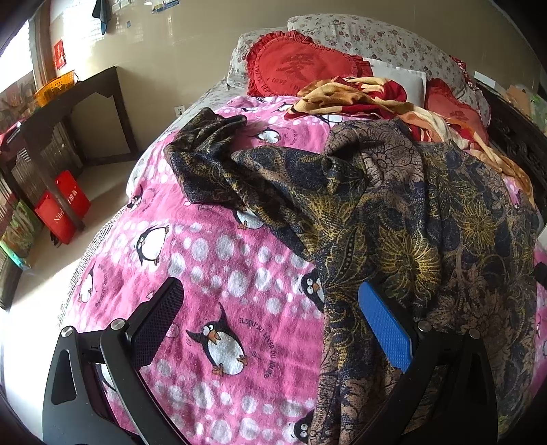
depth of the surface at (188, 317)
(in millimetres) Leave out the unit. 156
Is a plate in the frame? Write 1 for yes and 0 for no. 0
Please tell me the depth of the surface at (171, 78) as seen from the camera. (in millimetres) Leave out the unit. 985
